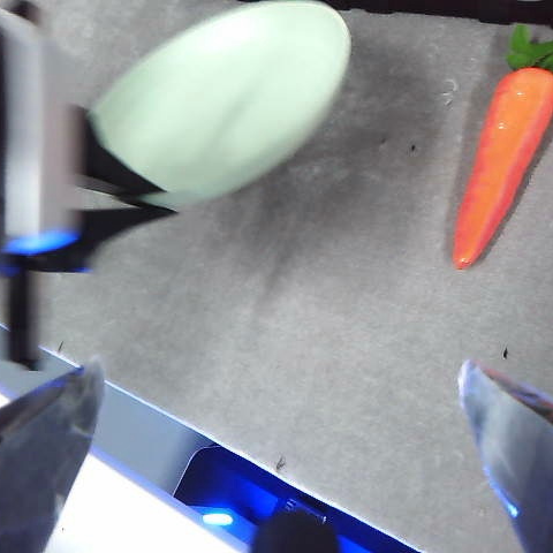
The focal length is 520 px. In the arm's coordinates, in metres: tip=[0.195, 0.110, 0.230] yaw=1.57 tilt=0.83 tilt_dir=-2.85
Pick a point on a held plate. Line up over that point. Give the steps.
Held plate: at (226, 93)
Spot straight below the gripper: (388, 451)
Error right in the picture ~ -0.087 m
Error up in the picture ~ 0.236 m
Picture right, in the arm's axes = (cos(yaw), sin(yaw)) = (cos(1.57), sin(1.57)) = (0.001, 1.000)
Picture up, in the arm's axes = (-sin(yaw), cos(yaw)) = (-1.000, 0.001)
Move = error right * picture right + error up * picture up = -0.087 * (0.001, 1.000) + 0.236 * (-1.000, 0.001) = (-0.236, -0.087) m
New position = tip + move = (0.195, 0.110) + (-0.236, -0.087) = (-0.041, 0.023) m
Length of the move = sqrt((-0.236)**2 + (-0.087)**2) = 0.252 m
Lined up already (within 0.02 m)? 0.252 >= 0.02, so no
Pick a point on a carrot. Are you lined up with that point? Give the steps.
Carrot: at (502, 161)
Spot straight below the gripper: (388, 451)
Error right in the picture ~ 0.090 m
Error up in the picture ~ 0.172 m
Picture right, in the arm's axes = (cos(yaw), sin(yaw)) = (cos(1.57), sin(1.57)) = (0.001, 1.000)
Picture up, in the arm's axes = (-sin(yaw), cos(yaw)) = (-1.000, 0.001)
Move = error right * picture right + error up * picture up = 0.090 * (0.001, 1.000) + 0.172 * (-1.000, 0.001) = (-0.172, 0.090) m
New position = tip + move = (0.195, 0.110) + (-0.172, 0.090) = (0.023, 0.200) m
Length of the move = sqrt((-0.172)**2 + 0.090**2) = 0.194 m
Lined up (within 0.02 m)? 0.194 >= 0.02, so no
